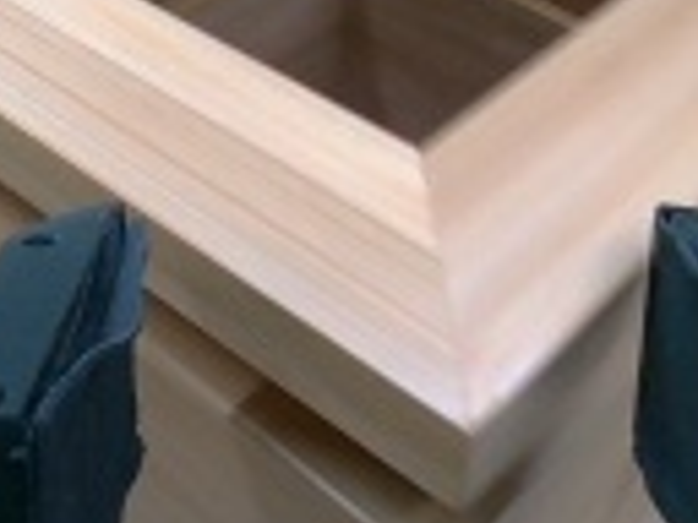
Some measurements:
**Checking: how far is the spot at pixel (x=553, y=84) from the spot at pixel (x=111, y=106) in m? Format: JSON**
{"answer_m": 0.044}

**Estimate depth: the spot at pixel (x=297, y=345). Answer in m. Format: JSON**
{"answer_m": 0.095}

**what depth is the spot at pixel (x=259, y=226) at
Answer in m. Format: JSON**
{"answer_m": 0.099}

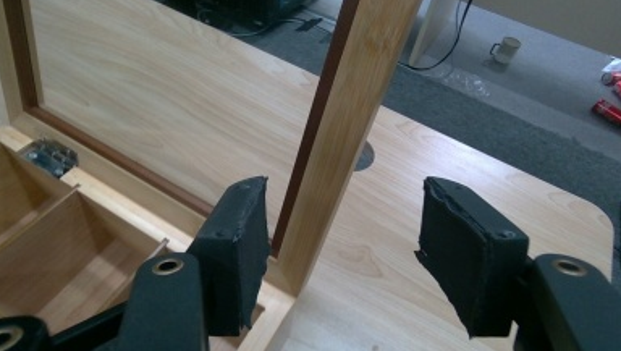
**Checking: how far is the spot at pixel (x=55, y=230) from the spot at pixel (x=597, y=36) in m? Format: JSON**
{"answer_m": 1.604}

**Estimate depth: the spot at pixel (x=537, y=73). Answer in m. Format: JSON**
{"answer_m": 1.695}

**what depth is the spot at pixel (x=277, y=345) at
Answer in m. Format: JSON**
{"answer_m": 0.222}

